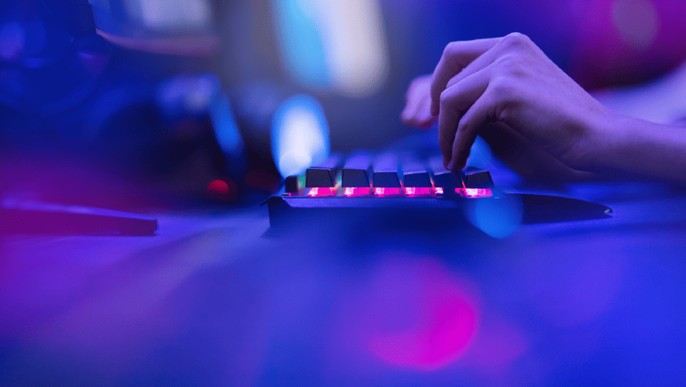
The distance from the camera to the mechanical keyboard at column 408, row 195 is 0.218 metres.
